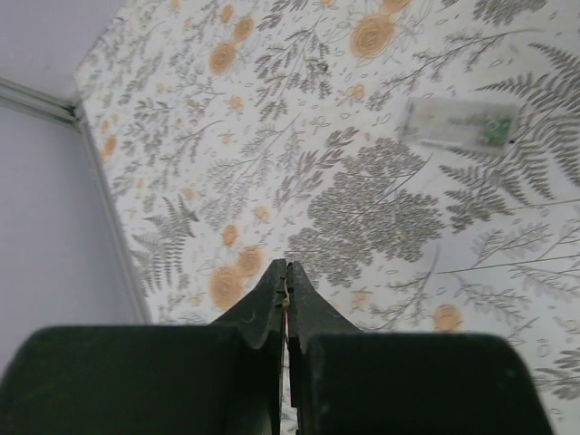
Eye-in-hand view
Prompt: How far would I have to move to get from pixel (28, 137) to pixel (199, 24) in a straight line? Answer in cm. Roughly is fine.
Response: 34

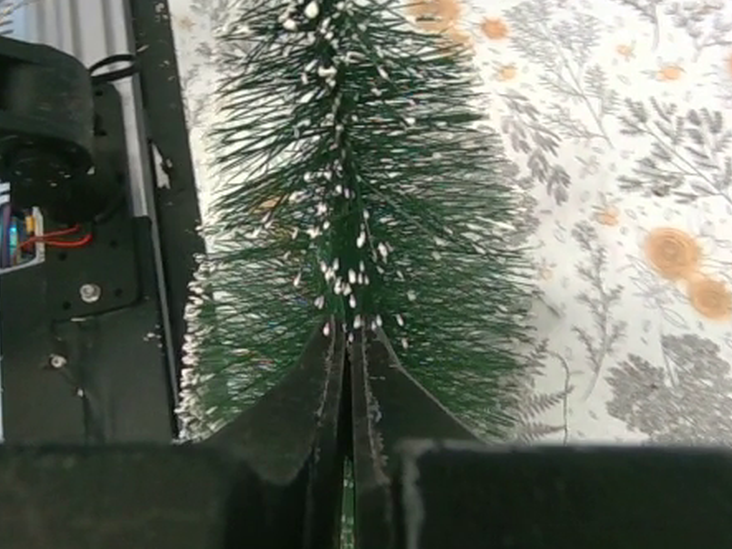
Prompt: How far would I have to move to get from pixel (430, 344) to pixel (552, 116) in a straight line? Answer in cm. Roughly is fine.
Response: 42

